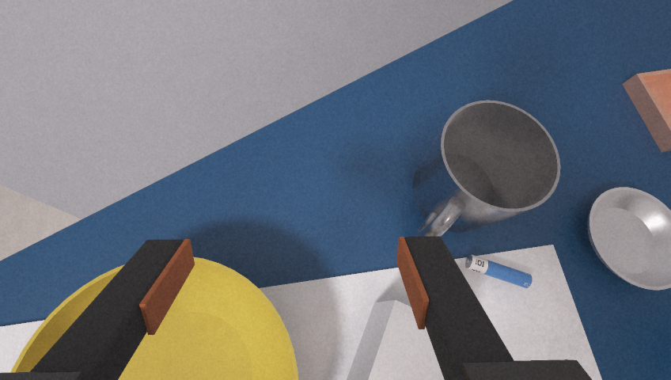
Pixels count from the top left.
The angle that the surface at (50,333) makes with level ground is 81°.
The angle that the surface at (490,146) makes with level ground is 86°.
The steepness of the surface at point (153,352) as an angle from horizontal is 0°.
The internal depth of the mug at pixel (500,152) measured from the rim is 2.6 in.
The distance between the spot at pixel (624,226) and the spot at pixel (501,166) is 4.5 in.
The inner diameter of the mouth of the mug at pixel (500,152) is 2.8 in.
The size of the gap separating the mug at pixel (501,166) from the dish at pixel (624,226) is 2.5 in.
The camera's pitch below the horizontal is 70°.
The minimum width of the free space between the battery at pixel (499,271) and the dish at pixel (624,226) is 2.1 in.
